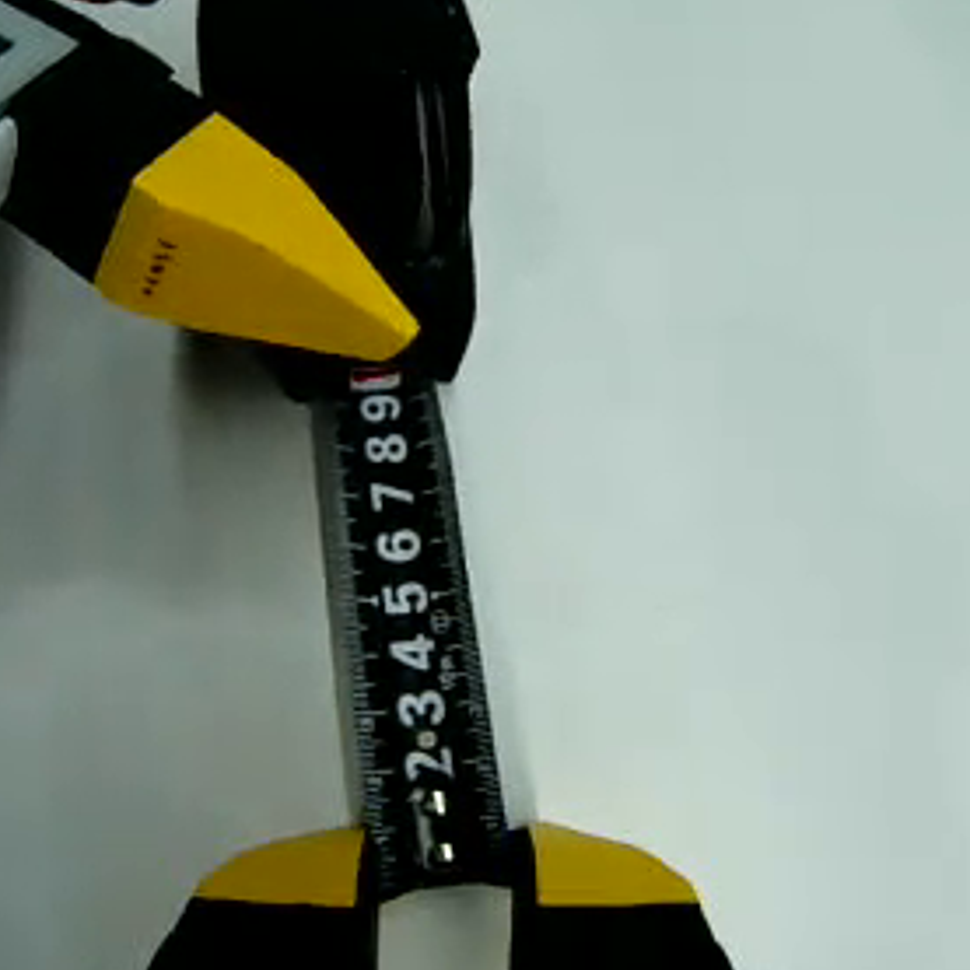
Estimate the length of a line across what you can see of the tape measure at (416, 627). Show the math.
True span ≈ 2.3 cm
Endpoints: (336, 641), (471, 619)
Span in pixels = sqrt((471 - 336)^2 + (641 - 619)^2) = 137 px
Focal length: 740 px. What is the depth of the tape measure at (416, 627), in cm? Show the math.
Distance from the camera = focal length * true span / span in pixels = 740 * 2.3 / 137 = 12.4 cm
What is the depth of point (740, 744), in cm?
13.0
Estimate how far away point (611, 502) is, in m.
0.151
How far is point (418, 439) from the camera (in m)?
0.140
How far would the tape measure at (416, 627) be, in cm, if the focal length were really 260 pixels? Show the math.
Distance from the camera = focal length * true span / span in pixels = 260 * 2.3 / 137 = 4.4 cm
